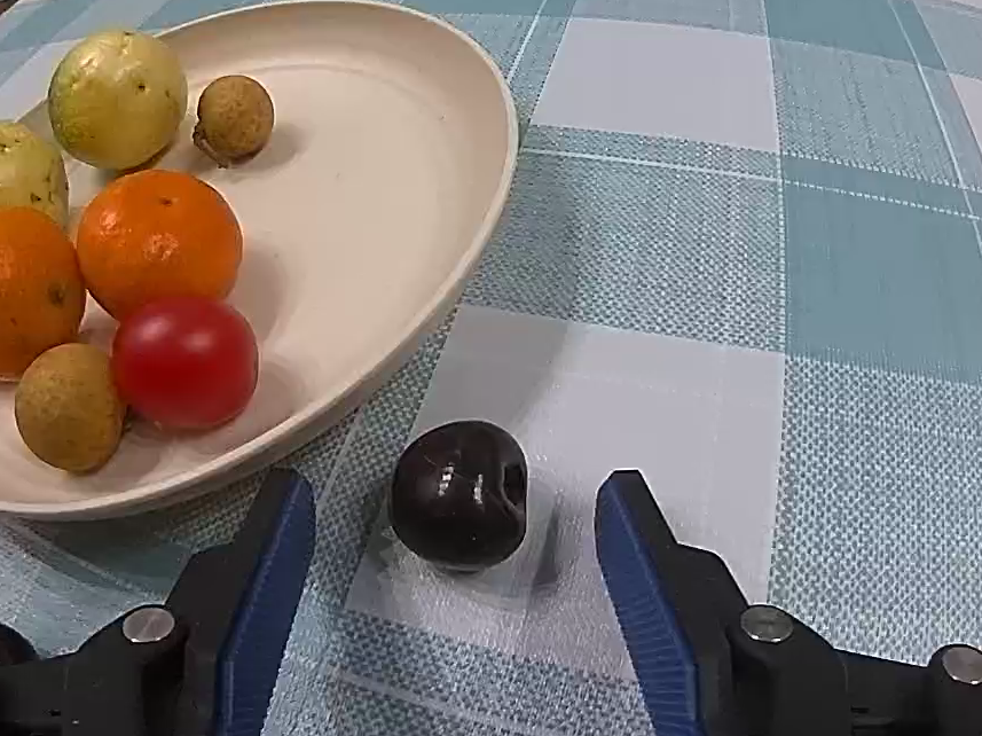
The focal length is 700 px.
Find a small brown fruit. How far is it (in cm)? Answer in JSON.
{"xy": [236, 108], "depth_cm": 20.3}
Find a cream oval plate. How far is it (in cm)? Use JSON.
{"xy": [370, 202], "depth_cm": 19.2}
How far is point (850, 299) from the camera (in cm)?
15.2
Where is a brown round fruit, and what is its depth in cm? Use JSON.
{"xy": [71, 414], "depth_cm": 13.3}
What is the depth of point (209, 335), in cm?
13.7
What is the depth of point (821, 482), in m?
0.12
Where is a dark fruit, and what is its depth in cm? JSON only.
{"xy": [460, 480], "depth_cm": 11.5}
